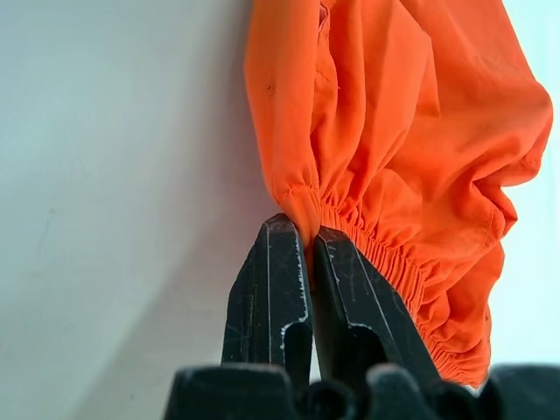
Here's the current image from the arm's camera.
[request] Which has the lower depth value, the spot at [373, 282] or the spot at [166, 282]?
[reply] spot at [373, 282]
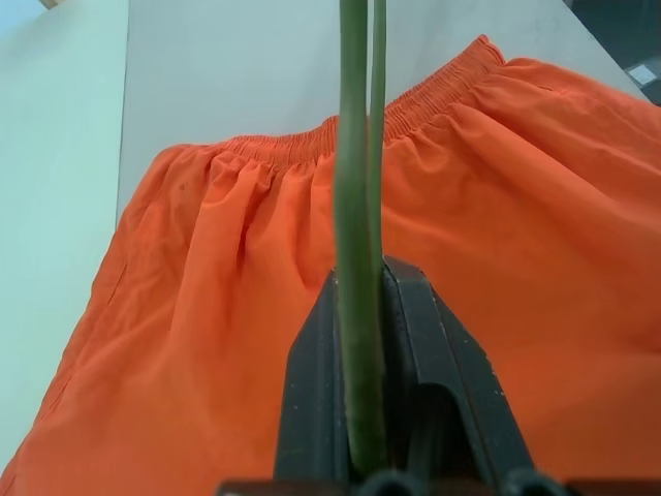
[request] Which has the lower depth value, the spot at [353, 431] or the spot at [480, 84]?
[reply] spot at [353, 431]
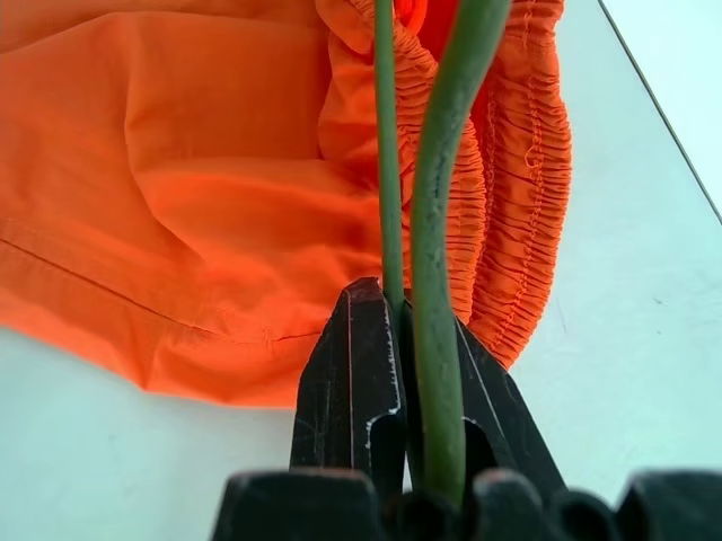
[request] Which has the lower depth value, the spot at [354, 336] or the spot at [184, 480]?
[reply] spot at [354, 336]
